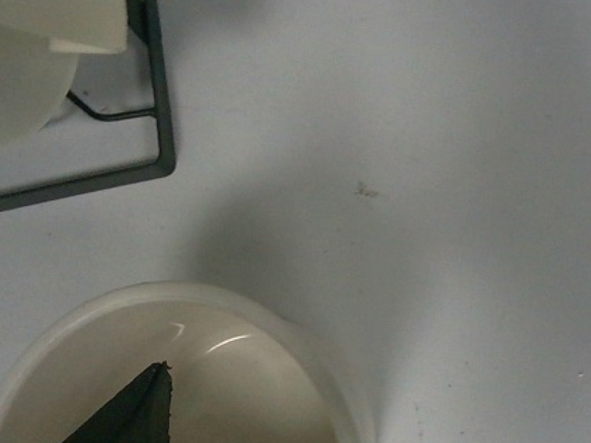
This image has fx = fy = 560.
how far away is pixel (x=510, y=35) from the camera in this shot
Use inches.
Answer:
I'd estimate 8.6 in.
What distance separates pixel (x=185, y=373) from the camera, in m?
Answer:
0.215 m, roughly.
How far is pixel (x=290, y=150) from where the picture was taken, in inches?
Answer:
It's 8.9 in away.
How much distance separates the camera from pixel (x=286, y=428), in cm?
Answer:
Close to 20.3 cm.
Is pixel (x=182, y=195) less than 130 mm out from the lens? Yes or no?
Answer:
no
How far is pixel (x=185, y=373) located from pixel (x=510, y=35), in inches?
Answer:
approx 7.3 in
